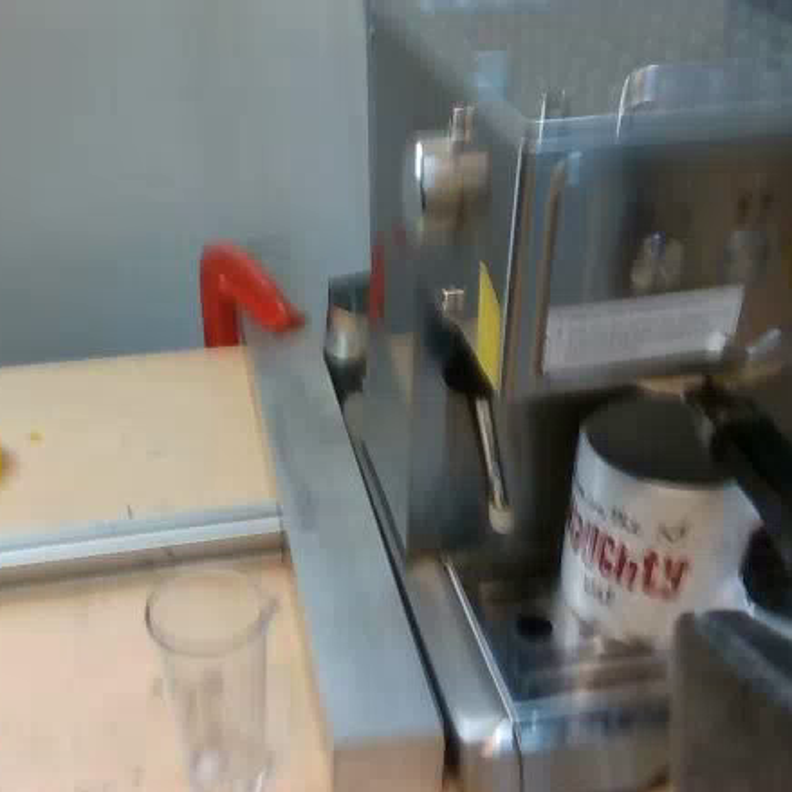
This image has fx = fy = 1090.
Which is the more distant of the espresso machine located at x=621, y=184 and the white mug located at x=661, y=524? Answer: the white mug
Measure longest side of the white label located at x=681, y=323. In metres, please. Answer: about 0.071 m
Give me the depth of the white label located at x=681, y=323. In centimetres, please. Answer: about 38.5 cm
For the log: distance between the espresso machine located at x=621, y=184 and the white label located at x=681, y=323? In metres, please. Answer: about 0.061 m
